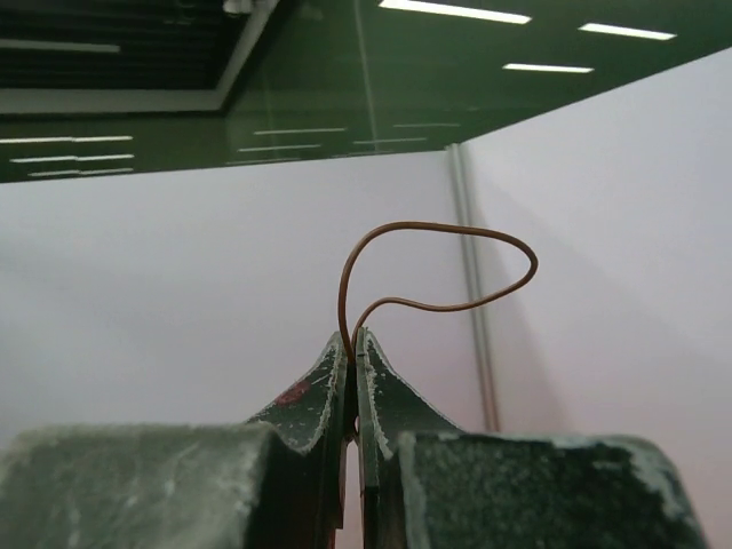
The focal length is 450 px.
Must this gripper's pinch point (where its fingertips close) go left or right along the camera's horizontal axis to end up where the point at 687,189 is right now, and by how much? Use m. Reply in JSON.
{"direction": "right", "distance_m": 0.474}

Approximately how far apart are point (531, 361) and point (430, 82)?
188.7 centimetres

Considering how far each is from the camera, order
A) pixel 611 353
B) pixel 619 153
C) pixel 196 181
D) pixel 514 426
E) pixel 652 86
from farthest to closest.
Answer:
pixel 514 426 > pixel 196 181 > pixel 611 353 > pixel 619 153 > pixel 652 86

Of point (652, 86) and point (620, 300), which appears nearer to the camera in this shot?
point (652, 86)

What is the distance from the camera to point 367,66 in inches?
91.39

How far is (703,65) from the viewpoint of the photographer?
608 millimetres

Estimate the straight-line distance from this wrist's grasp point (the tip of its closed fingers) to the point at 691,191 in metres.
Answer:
0.70

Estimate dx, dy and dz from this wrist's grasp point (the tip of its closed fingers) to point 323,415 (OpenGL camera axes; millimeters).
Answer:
(-4, -5, 67)

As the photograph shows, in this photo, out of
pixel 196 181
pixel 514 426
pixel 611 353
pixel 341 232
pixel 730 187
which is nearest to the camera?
pixel 730 187

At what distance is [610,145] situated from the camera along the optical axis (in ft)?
2.43

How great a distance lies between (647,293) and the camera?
2.373 feet

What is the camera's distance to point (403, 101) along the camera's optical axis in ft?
7.74

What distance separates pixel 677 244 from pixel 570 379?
0.34 m

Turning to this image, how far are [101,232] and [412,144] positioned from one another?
1812 millimetres

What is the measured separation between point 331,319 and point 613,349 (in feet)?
1.79

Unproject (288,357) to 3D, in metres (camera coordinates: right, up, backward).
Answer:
(-0.159, -0.163, -0.925)

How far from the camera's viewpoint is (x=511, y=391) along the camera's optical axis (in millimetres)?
1043

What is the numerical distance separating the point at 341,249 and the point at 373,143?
1485mm

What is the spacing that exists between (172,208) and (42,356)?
0.34m

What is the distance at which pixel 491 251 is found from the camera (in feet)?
3.37

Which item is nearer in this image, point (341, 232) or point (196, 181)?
point (196, 181)

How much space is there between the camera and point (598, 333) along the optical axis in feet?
2.67

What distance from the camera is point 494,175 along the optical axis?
986 mm

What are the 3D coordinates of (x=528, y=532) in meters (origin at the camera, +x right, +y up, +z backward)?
(0.011, -0.017, -0.030)

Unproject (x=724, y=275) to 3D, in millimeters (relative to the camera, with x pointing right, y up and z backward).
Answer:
(505, 5, -623)

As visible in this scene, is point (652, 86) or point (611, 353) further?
point (611, 353)

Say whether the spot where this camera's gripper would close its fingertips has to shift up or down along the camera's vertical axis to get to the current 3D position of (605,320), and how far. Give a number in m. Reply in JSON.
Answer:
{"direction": "down", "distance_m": 0.056}
